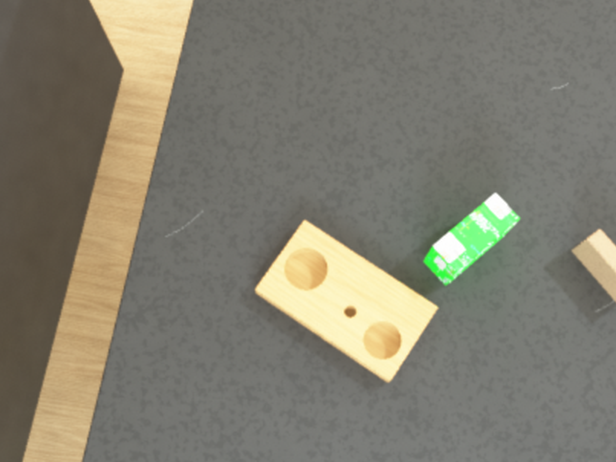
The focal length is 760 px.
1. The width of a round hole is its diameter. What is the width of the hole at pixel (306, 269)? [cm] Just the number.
3.6
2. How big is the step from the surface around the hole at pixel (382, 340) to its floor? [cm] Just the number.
1.4
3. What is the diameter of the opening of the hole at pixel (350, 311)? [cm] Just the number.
1.0
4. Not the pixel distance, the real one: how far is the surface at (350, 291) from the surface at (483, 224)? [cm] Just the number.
11.8
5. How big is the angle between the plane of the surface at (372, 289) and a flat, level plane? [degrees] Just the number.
0
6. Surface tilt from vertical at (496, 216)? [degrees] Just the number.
90
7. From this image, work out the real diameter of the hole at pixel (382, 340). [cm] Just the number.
3.1
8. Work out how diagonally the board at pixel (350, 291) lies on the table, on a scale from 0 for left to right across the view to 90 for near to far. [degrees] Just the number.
34
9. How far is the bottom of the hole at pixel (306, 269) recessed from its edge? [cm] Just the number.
1.5
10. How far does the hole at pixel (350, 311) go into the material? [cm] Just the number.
1.2
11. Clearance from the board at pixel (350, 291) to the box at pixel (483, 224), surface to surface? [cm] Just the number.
2.3
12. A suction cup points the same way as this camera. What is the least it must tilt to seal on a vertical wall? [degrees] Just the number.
74
